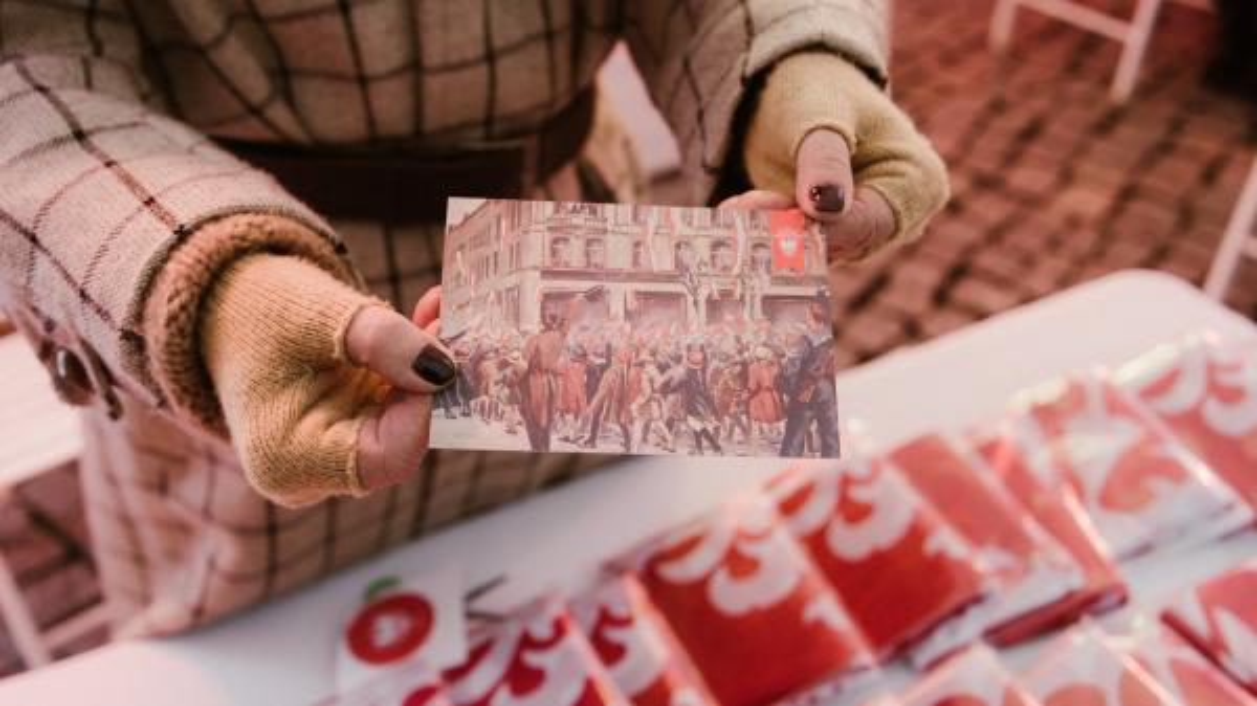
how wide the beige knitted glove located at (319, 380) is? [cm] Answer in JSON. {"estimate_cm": 9.3}
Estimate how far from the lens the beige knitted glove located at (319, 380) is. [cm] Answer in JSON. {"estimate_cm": 58.0}
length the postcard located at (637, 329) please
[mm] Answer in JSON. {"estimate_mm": 144}
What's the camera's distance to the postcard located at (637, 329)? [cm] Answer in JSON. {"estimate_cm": 62.5}
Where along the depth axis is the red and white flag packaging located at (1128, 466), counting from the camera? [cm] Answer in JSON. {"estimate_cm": 86.6}
